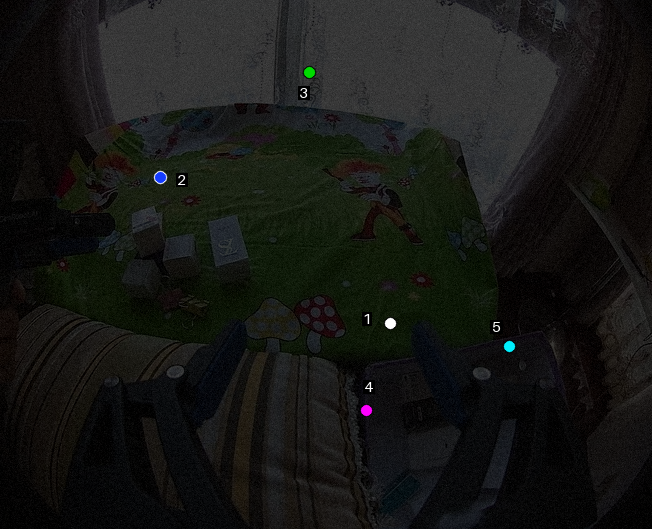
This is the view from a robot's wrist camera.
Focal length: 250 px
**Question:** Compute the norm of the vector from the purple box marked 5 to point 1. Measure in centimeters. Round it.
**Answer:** 21

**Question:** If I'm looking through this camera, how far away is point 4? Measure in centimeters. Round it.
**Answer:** 21

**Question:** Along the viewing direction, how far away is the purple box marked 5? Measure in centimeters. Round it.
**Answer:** 29

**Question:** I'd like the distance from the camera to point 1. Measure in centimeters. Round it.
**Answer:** 28

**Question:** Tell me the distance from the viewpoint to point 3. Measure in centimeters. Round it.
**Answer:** 58

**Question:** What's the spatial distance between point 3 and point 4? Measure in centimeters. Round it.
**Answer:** 78

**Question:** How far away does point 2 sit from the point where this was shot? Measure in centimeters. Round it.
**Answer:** 44

